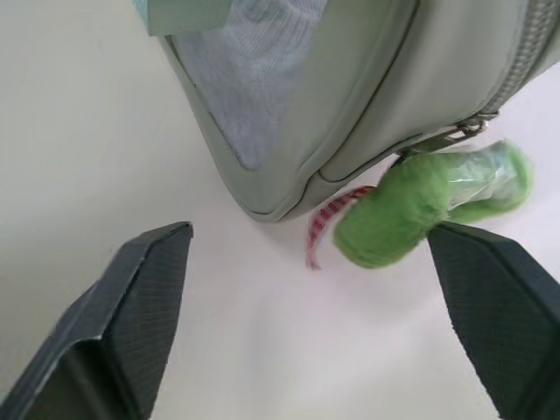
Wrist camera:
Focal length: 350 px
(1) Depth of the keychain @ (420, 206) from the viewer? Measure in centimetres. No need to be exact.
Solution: 10cm
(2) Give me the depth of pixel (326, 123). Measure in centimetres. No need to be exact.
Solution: 9cm
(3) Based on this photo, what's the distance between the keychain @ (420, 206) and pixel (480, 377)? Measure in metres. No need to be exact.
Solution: 0.05m
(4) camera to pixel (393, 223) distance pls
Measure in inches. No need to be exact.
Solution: 4in
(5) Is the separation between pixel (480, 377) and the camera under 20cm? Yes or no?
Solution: yes
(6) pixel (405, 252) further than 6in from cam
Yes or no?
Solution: no
